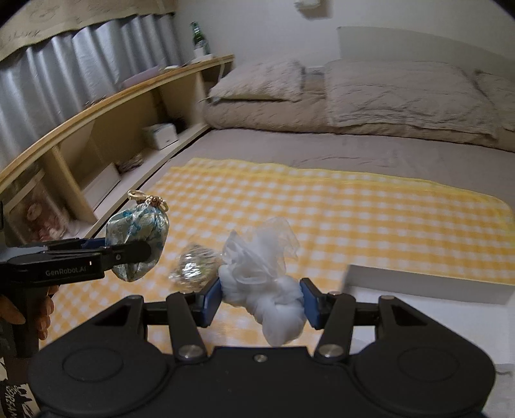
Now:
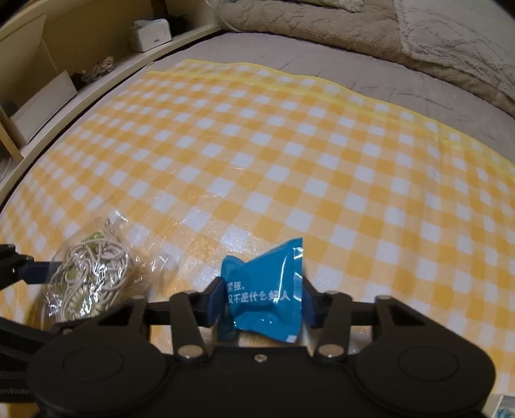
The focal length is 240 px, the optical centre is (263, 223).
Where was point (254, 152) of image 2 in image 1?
[243, 210]
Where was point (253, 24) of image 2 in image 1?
[231, 123]
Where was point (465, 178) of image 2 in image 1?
[351, 198]
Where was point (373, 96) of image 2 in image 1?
[304, 167]
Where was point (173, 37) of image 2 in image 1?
[178, 137]
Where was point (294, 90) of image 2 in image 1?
[259, 174]
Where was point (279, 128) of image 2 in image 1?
[253, 197]
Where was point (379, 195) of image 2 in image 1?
[299, 217]
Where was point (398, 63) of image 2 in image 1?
[329, 132]
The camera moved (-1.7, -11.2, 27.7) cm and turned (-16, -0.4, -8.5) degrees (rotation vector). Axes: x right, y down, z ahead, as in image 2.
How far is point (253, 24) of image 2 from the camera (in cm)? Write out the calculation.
In image 1: (231, 123)
Lens distortion: too large to triangulate
Depth by eye: about 49.4 cm
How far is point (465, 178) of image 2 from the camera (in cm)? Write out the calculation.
In image 1: (351, 198)
Lens distortion: too large to triangulate
Depth by eye: about 20.1 cm
